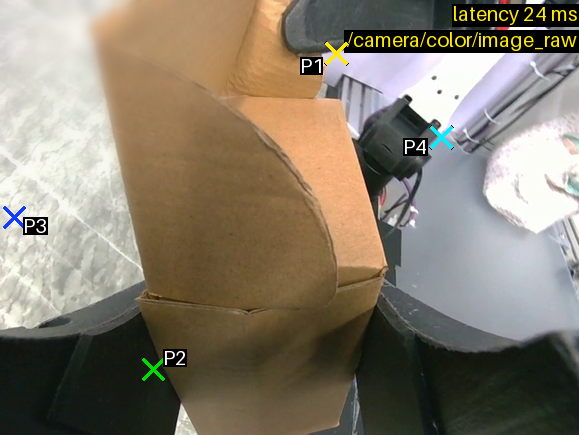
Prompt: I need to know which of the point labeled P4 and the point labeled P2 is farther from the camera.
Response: the point labeled P4

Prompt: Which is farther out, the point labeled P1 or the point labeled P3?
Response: the point labeled P1

